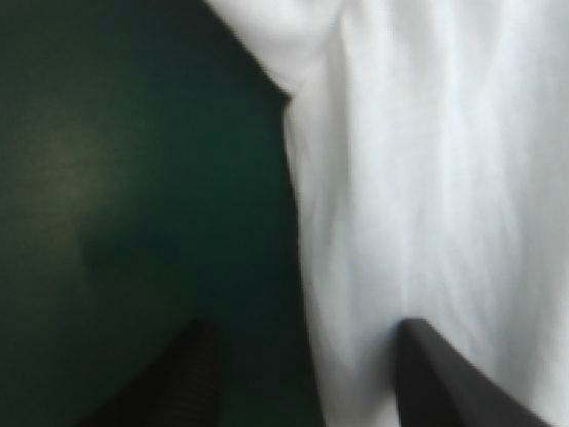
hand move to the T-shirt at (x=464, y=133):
3.2 centimetres to the right, 5.1 centimetres up, 0.7 centimetres forward
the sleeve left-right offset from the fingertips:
0.6 centimetres to the left
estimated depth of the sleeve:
9.6 centimetres
